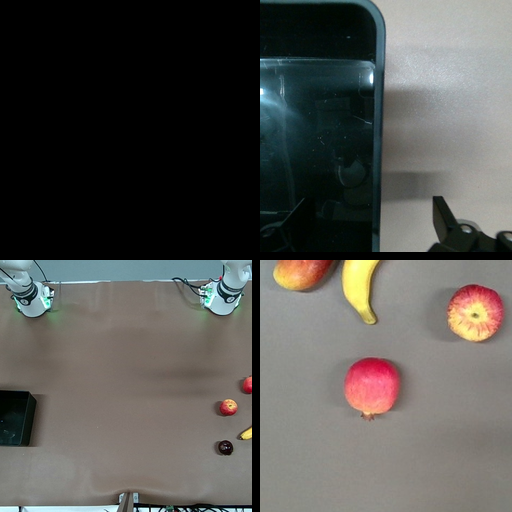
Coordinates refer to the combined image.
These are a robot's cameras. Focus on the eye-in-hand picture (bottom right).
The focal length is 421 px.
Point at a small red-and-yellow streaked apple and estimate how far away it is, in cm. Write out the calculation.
Position in the image: (474, 313)
Endpoints: (447, 313), (503, 313)
Apparent span = 503 - 447 = 56 px
Actual span ≈ 7.3 cm
Distance = focal length · actual span / apparent span = 421 · 7.3 / 56 = 54.9 cm
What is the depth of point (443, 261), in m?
0.584
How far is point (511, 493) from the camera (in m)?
0.652
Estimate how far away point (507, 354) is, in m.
0.607
